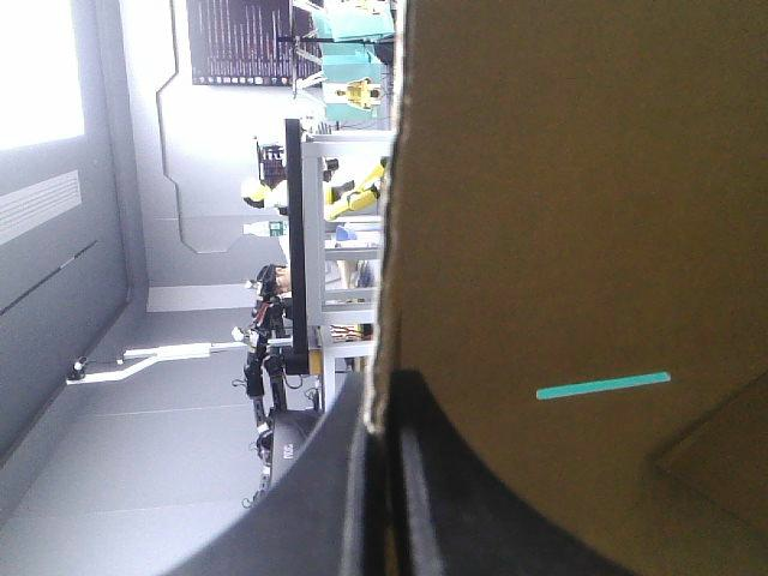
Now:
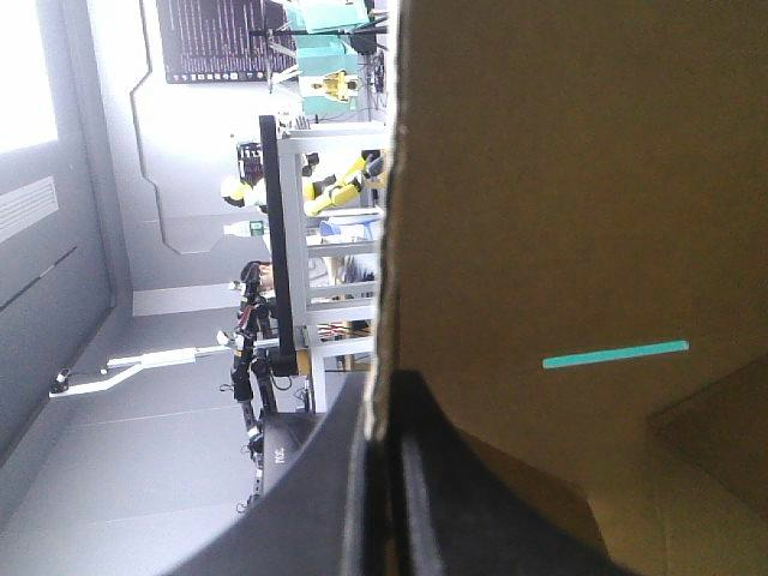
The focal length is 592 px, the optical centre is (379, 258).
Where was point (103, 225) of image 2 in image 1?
[124, 220]
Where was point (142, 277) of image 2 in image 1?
[159, 274]
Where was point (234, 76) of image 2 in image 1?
[259, 80]
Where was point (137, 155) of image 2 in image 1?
[160, 153]
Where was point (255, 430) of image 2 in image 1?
[264, 426]
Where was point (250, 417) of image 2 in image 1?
[260, 413]
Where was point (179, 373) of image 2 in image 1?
[193, 367]
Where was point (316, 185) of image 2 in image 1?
[334, 190]
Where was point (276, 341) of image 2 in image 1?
[289, 340]
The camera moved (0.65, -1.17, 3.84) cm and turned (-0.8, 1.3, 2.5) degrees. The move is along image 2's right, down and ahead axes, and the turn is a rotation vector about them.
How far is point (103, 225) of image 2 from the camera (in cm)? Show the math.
In image 1: (124, 220)
Lens distortion: small
With the camera's turn undone = (124, 220) rotated by (0.8, -1.3, -2.5) degrees = (106, 223)
Shift in x = 106 - 103 = 3 px, too small to triangulate
Estimated depth ~ 503.5 cm
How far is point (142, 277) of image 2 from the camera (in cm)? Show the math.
In image 1: (159, 274)
Lens distortion: small
With the camera's turn undone = (159, 274) rotated by (0.8, -1.3, -2.5) degrees = (144, 276)
Shift in x = 144 - 142 = 2 px, too small to triangulate
Estimated depth ~ 529.2 cm
